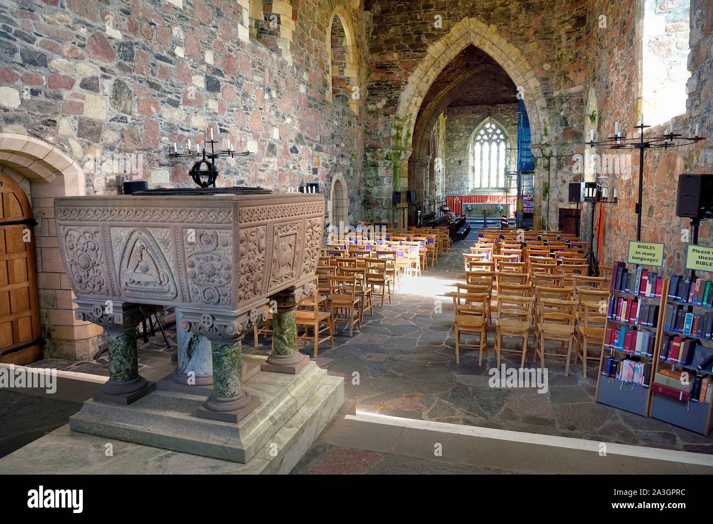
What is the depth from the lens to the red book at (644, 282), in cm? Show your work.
Opposite edges: (645, 269), (641, 295)
True size across the line of sight ~ 23.3 cm
Apparent size = sqrt((645 - 641)**2 + (295 - 269)**2) = 26 px
Focal length ~ 490 px
Distance = focal length * true size / apparent size = 490 * 23.3 / 26 = 439.1 cm
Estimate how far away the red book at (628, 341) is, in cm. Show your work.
Opposite edges: (631, 329), (627, 350)
True size across the line of sight ~ 19.1 cm
Apparent size = sqrt((631 - 627)**2 + (350 - 329)**2) = 21 px
Distance = focal length * true size / apparent size = 490 * 19.1 / 21 = 445.7 cm
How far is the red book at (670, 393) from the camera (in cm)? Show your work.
Opposite edges: (651, 387), (689, 398)
True size across the line of sight ~ 32.8 cm
Apparent size = sqrt((689 - 651)**2 + (398 - 387)**2) = 40 px
Distance = focal length * true size / apparent size = 490 * 32.8 / 40 = 401.8 cm
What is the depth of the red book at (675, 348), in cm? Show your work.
Opposite edges: (679, 337), (673, 360)
True size across the line of sight ~ 19.8 cm
Apparent size = sqrt((679 - 673)**2 + (360 - 337)**2) = 24 px
Distance = focal length * true size / apparent size = 490 * 19.8 / 24 = 404.2 cm
